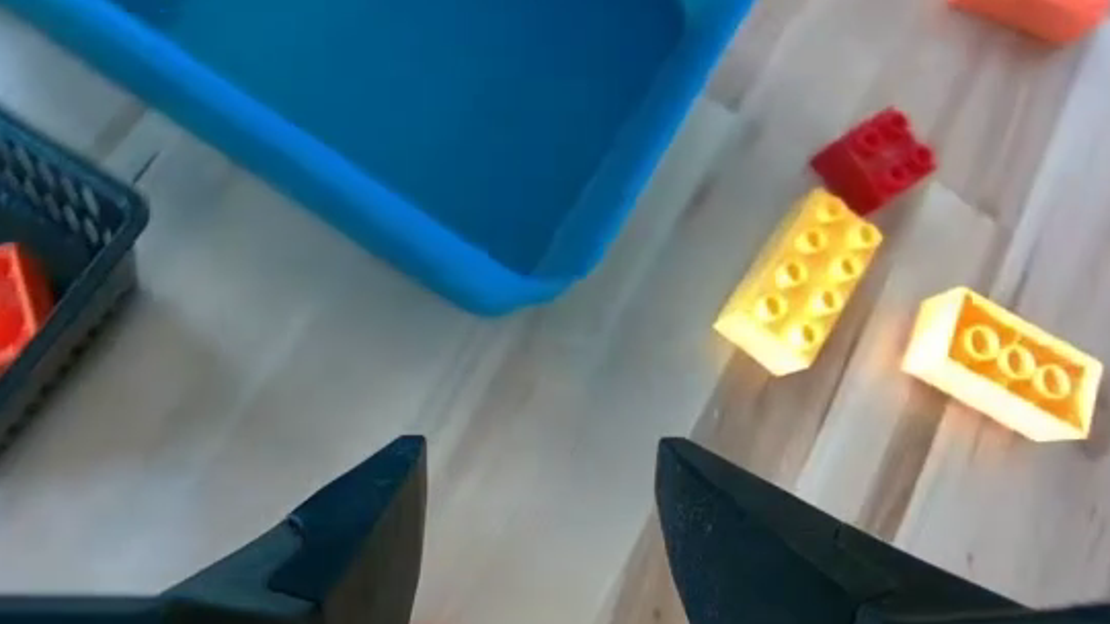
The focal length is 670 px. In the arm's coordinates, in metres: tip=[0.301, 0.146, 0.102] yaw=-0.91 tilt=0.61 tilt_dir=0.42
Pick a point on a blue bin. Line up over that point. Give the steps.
Blue bin: pixel (450, 124)
Spot straight below the gripper: (466, 494)
Offset right in the picture ≈ -0.009 m
Offset up in the picture ≈ 0.134 m
Picture right, in the arm's axes = (cos(yaw), sin(yaw)) = (cos(-0.91), sin(-0.91)) = (0.614, -0.790)
Picture up, in the arm's axes = (-sin(yaw), cos(yaw)) = (0.790, 0.614)
Move = offset right × picture right + offset up × picture up = -0.009 × (0.614, -0.790) + 0.134 × (0.790, 0.614) = (0.100, 0.089) m
Goal = tip + move = (0.301, 0.146) + (0.100, 0.089) = (0.401, 0.235) m
Distance to move = √(0.100² + 0.089²) = 0.134 m
Already lined up (within 0.02 m)? 0.134 ≥ 0.02, so no
